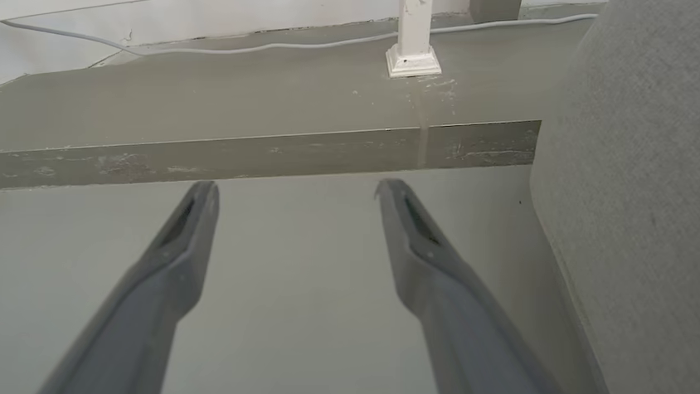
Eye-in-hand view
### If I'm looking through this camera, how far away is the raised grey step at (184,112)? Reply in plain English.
Estimated at 568 mm.

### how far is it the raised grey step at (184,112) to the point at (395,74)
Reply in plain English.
Approximately 316 mm.

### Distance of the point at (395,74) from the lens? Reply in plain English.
Close to 594 mm.

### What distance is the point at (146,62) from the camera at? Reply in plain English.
Close to 691 mm.

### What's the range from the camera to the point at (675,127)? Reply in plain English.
Approximately 218 mm.

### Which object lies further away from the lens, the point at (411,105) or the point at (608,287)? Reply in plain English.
Farther: the point at (411,105)

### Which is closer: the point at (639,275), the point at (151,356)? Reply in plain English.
Should be the point at (151,356).

